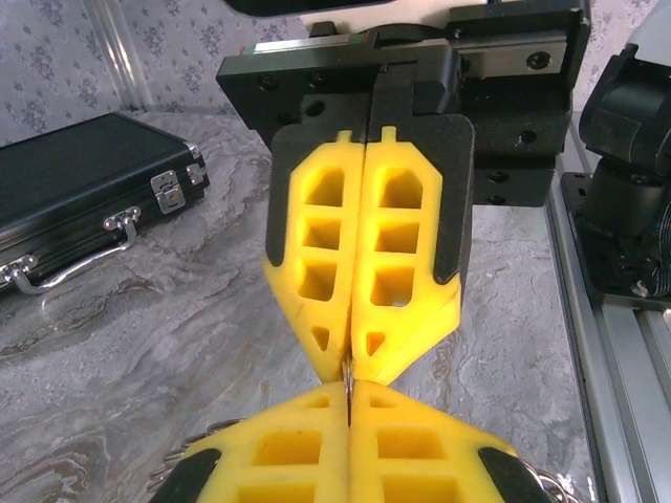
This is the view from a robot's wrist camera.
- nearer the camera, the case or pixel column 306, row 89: pixel column 306, row 89
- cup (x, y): not visible
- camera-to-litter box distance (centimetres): not in frame
